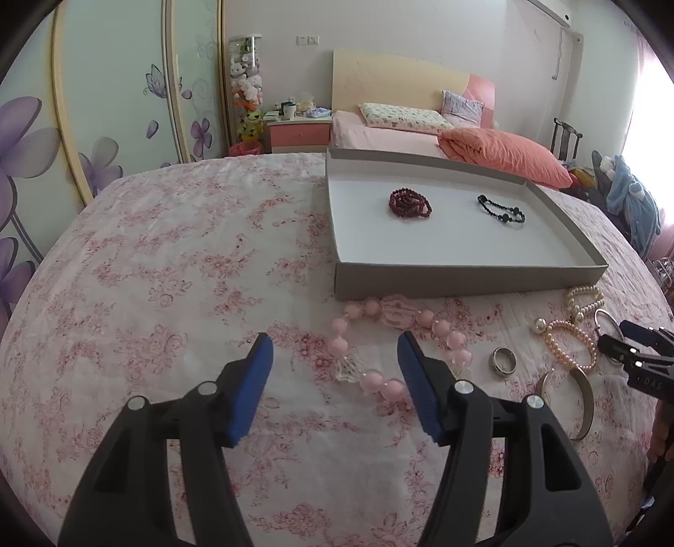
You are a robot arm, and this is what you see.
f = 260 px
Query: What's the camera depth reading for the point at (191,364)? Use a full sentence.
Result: Measured from the camera, the point at (191,364) is 0.135 meters away.
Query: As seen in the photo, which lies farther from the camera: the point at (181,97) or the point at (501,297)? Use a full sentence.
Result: Of the point at (181,97) and the point at (501,297), the more remote from the camera is the point at (181,97).
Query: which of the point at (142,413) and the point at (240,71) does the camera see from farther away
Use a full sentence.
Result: In terms of distance to the camera, between the point at (142,413) and the point at (240,71) the larger belongs to the point at (240,71).
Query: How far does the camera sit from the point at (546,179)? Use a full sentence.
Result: The distance from the camera to the point at (546,179) comes out to 0.959 meters.
